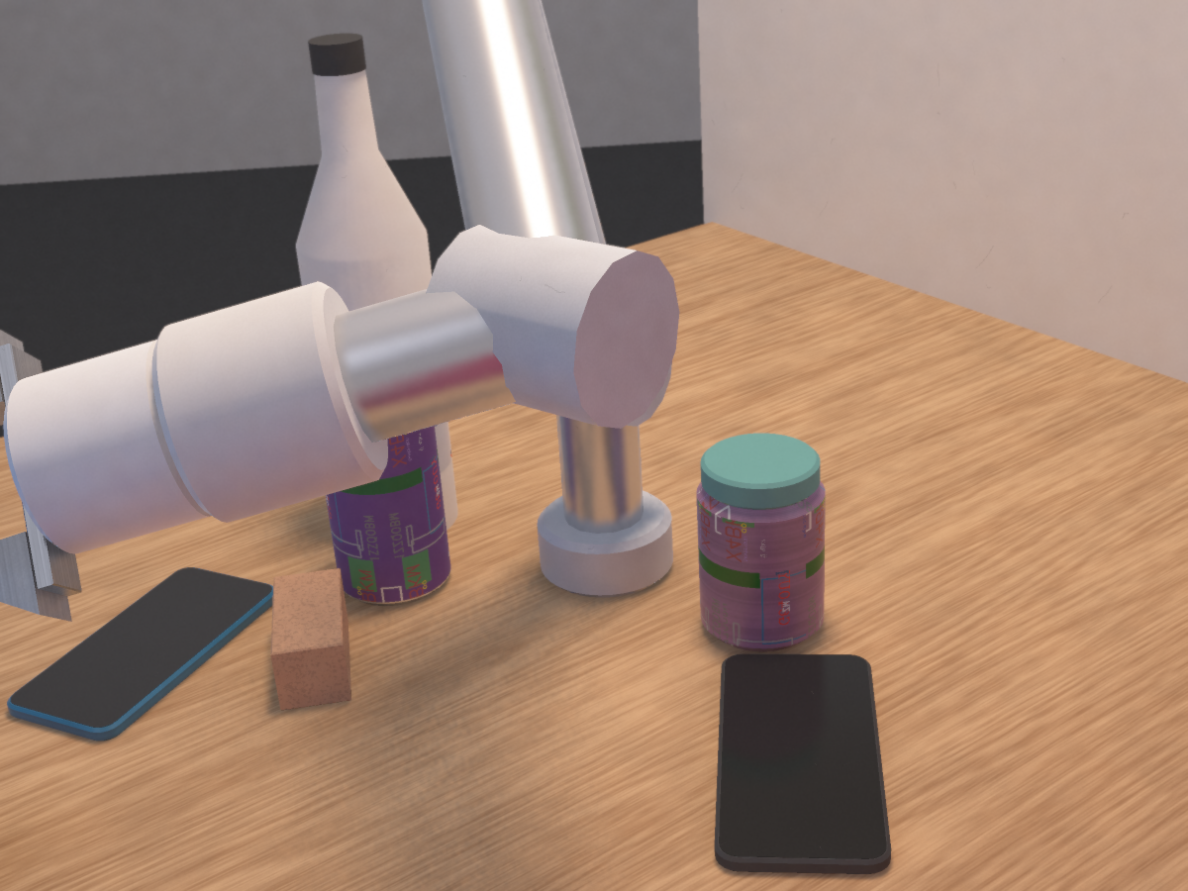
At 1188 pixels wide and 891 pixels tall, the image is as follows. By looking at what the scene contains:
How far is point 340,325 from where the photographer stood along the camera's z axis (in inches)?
20.43

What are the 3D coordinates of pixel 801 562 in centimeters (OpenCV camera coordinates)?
(10.7, 6.1, 80.1)

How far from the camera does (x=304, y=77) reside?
3975 mm

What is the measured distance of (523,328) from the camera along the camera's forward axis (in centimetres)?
50.0

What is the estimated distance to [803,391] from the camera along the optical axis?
3.673ft

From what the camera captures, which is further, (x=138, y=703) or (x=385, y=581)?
(x=385, y=581)

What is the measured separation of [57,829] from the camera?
28.74 inches

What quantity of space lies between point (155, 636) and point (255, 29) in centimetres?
332.6

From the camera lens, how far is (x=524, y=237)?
1.714ft

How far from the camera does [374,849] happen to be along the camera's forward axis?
0.704 meters

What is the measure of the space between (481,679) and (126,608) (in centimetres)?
23.2

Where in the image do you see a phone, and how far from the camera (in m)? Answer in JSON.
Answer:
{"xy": [142, 653], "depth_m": 0.846}

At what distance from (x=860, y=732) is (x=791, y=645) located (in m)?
0.088

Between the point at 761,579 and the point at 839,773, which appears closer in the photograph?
the point at 839,773

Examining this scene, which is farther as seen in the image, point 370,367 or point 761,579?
point 761,579

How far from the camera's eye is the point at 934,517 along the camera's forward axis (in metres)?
0.945

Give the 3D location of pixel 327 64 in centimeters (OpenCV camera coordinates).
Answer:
(-14.5, -20.7, 84.3)

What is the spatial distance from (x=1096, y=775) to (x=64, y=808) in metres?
0.488
